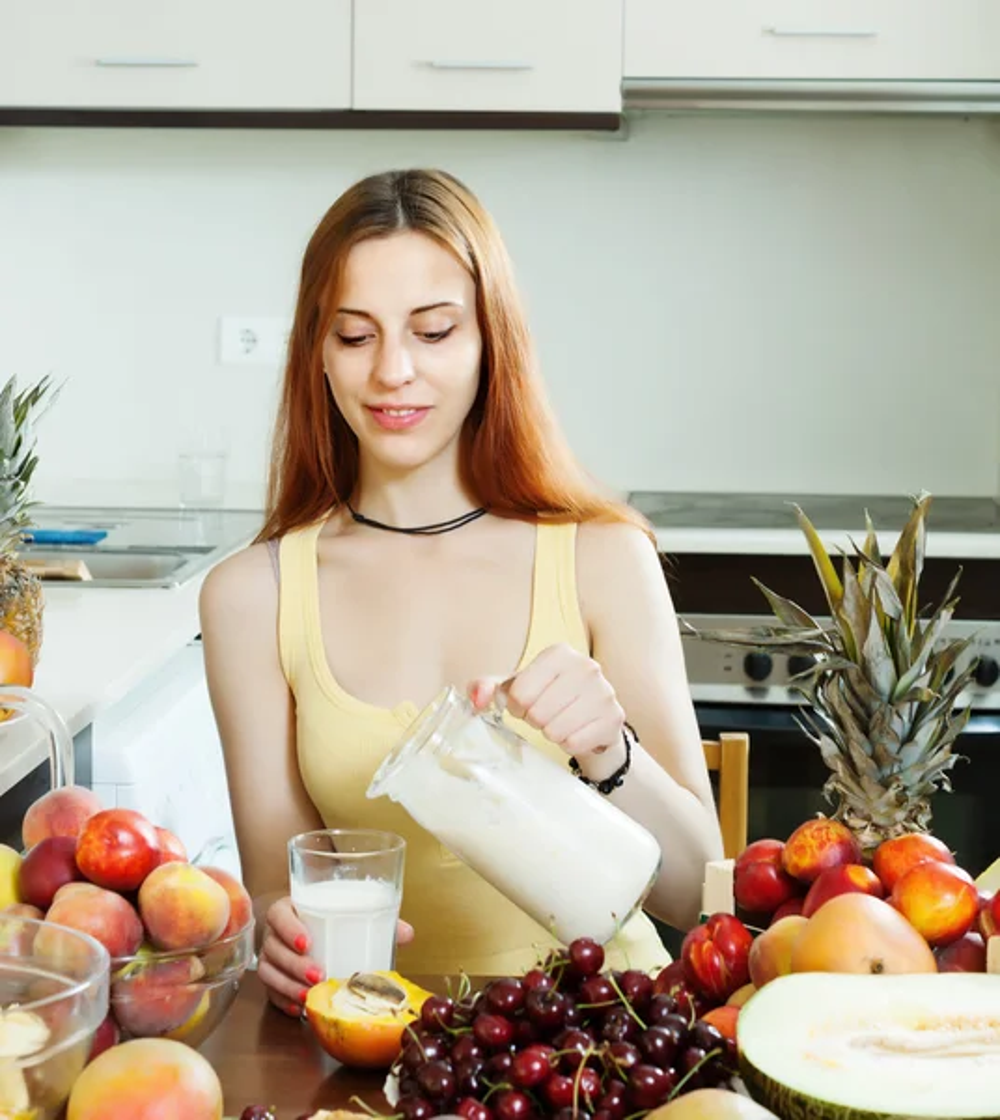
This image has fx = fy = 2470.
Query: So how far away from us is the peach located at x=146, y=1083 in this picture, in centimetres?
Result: Its depth is about 129.7 centimetres.
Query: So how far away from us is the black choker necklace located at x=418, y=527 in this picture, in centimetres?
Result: Its depth is about 220.8 centimetres.
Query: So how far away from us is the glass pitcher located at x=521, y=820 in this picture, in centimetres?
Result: Its depth is about 157.0 centimetres.
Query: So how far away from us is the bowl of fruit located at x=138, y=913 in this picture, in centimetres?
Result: Its depth is about 141.8 centimetres.
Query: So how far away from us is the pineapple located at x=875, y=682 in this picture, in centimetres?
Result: Its depth is about 157.6 centimetres.
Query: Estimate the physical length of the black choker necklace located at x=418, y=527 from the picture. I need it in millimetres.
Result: It measures roughly 117 millimetres.
